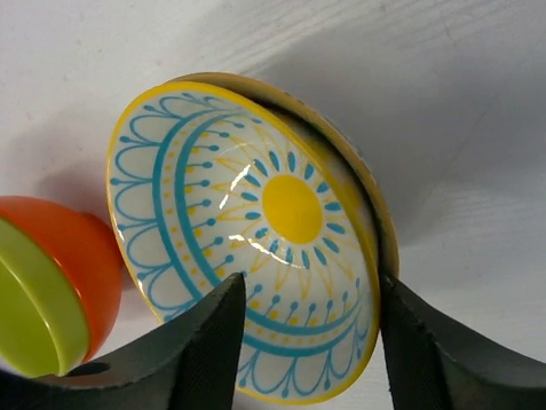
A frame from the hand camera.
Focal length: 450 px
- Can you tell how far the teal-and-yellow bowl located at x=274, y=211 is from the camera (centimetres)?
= 19.4
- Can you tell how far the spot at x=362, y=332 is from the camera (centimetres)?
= 14.6
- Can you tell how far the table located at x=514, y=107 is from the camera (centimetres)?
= 15.1
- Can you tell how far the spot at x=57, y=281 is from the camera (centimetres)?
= 23.5
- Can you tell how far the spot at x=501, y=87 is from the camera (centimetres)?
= 15.1
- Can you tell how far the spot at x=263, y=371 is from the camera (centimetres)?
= 17.8
